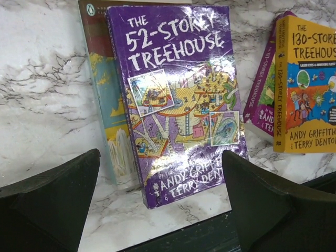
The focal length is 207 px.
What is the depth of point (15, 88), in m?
0.192
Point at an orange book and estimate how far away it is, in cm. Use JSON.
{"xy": [309, 89], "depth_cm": 30.7}
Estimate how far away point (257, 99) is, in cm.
29.8
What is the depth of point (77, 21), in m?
0.213
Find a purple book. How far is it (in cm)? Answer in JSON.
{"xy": [178, 100], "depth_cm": 21.4}
